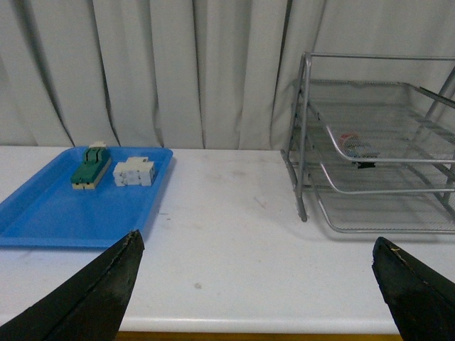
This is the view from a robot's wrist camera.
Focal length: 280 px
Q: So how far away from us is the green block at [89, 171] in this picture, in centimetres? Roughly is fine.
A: Around 59 centimetres.
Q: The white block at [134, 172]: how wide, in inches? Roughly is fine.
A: Around 3 inches.
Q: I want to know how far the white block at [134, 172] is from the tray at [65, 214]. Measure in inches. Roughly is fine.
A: Around 6 inches.
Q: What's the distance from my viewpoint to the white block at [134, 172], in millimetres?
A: Around 580 millimetres.
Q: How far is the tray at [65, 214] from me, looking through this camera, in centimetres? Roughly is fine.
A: Around 52 centimetres.
